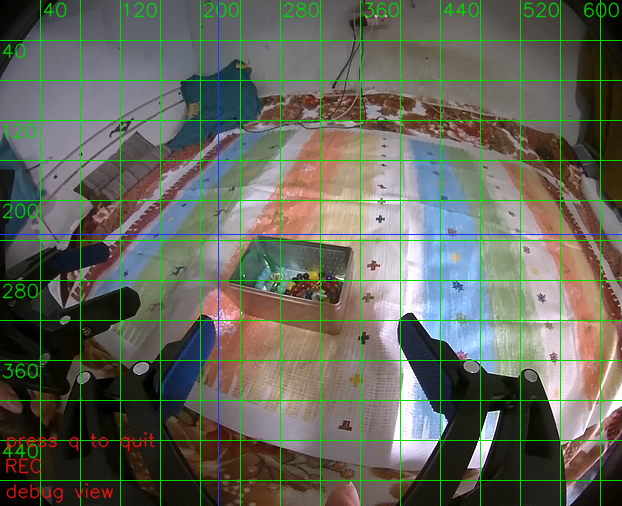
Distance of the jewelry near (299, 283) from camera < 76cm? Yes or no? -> yes
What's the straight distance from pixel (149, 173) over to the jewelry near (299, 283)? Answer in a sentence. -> Measured in 3D, the distance from pixel (149, 173) to the jewelry near (299, 283) is 76.5cm.
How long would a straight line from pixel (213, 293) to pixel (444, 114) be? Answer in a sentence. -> The actual distance between pixel (213, 293) and pixel (444, 114) is close to 103.0cm.
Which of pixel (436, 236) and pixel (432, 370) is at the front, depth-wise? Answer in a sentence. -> Of pixel (436, 236) and pixel (432, 370), the one in front from the camera's view is pixel (432, 370).
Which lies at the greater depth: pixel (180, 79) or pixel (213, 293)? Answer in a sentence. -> Ranking pixel (180, 79) and pixel (213, 293) by depth, the farther comes out as pixel (180, 79).
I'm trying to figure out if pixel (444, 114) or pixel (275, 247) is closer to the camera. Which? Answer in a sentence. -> Looking at pixel (444, 114) and pixel (275, 247), the camera sits closer to pixel (275, 247).
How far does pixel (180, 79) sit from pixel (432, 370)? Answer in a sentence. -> The distance from pixel (432, 370) to pixel (180, 79) is 149.9cm.
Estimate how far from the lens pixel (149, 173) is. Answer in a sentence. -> The distance from the camera to pixel (149, 173) is 70.5cm.
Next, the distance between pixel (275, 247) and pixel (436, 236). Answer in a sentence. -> Pixel (275, 247) and pixel (436, 236) are 27.9cm apart.
